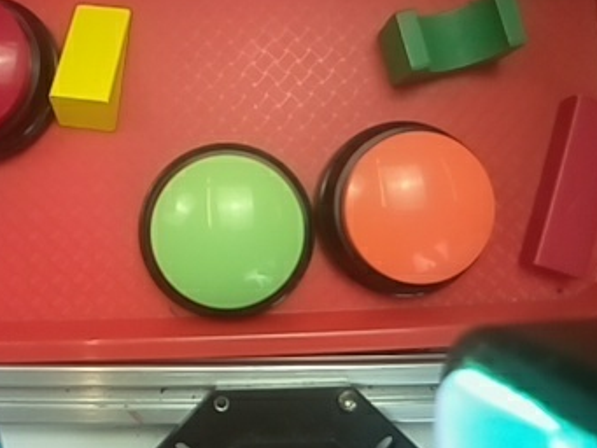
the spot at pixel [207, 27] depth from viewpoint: 30.0 cm
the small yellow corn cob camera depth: Not found
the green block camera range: 30.0 cm
